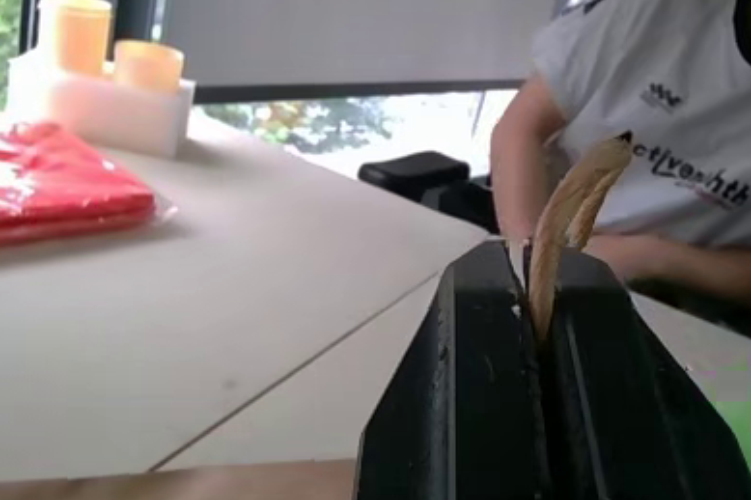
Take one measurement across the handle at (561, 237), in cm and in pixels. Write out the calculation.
True size ~ 2.0 cm
Opposite edges: (529, 307), (608, 139)
Apparent size = sqrt((608 - 529)**2 + (307 - 139)**2) = 186 px
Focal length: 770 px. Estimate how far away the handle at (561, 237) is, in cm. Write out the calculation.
Distance from the camera = focal length * true size / apparent size = 770 * 2.0 / 186 = 8.3 cm
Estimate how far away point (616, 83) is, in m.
0.901
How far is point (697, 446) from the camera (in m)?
0.063
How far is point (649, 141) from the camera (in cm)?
89.8
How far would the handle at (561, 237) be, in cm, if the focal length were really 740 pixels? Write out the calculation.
Distance from the camera = focal length * true size / apparent size = 740 * 2.0 / 186 = 8.0 cm
